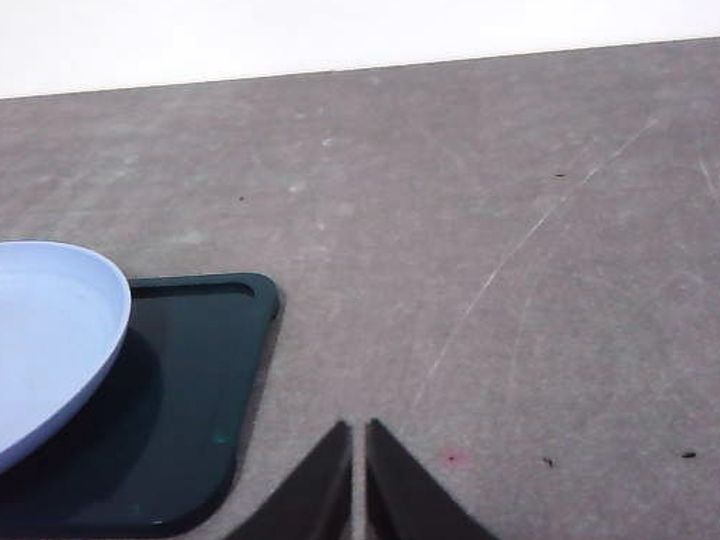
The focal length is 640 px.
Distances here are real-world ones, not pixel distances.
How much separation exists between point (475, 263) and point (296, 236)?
0.388 ft

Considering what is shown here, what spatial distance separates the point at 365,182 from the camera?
1.555ft

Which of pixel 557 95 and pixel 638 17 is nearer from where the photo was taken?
pixel 557 95

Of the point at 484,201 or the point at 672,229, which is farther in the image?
the point at 484,201

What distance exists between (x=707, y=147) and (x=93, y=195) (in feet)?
1.504

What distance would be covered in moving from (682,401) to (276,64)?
568mm

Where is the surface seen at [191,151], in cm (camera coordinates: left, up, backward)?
(14.5, 10.2, -55.5)

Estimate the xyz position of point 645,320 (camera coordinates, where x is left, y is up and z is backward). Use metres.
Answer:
(-0.140, -0.025, -0.316)

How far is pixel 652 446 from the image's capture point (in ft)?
0.827

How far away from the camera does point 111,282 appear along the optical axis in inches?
13.28

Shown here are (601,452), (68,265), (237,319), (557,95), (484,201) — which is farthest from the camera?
(557,95)

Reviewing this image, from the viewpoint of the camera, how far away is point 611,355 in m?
0.297

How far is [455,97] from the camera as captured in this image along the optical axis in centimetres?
60.8

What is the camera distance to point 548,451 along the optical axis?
25.5 cm

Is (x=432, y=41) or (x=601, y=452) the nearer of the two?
(x=601, y=452)

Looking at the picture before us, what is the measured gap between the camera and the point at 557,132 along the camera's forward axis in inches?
20.29

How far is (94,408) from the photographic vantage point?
0.294 meters

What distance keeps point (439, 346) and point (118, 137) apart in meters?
0.423

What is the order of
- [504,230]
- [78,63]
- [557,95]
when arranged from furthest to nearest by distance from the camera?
1. [78,63]
2. [557,95]
3. [504,230]

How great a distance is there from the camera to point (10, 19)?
693 mm

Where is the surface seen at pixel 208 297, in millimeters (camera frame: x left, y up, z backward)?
(85, -16, -360)

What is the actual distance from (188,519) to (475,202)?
27.8 centimetres

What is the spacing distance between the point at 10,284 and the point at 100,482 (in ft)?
0.551
